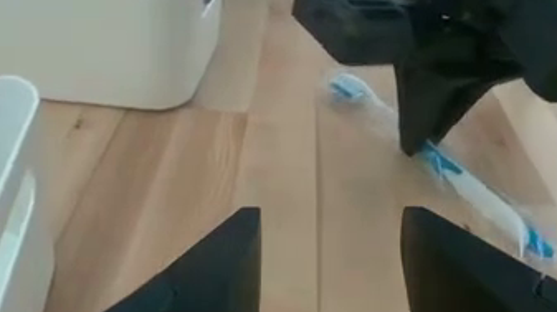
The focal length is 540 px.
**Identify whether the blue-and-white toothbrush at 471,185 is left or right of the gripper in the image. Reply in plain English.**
I'm going with right.

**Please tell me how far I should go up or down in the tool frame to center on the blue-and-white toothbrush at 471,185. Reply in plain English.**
It's 7.4 centimeters down.

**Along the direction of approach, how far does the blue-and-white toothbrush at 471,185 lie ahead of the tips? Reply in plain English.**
18.0 centimeters.

